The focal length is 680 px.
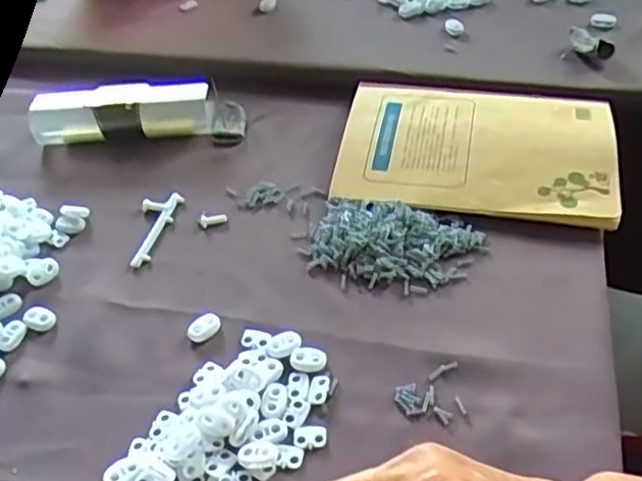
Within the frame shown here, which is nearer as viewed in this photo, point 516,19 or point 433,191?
point 433,191

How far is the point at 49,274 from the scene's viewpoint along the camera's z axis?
495 millimetres

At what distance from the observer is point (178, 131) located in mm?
603

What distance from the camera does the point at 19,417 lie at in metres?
0.42

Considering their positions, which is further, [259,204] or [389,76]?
[389,76]

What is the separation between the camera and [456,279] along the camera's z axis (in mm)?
464

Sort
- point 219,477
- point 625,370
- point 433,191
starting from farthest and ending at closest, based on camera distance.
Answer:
point 625,370
point 433,191
point 219,477

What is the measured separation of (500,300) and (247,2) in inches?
18.01

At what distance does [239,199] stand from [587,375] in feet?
0.93

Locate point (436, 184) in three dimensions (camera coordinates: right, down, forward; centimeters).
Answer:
(8.8, -4.2, 51.7)

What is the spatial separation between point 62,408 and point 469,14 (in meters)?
0.52

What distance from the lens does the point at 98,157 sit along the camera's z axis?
586 millimetres

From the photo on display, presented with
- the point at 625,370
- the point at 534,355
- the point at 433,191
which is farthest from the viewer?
the point at 625,370

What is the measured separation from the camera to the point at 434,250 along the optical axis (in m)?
0.48

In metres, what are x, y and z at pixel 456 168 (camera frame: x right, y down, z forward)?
(0.104, -0.056, 0.528)

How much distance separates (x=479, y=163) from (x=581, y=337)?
156mm

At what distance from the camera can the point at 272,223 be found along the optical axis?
1.698ft

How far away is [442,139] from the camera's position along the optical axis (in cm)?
54.4

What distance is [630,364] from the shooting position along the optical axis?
99.8cm

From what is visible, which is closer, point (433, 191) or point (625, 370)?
point (433, 191)

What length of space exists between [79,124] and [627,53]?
0.48 metres

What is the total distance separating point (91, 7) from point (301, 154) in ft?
1.07

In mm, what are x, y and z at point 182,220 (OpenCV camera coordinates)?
(-107, -15, 529)
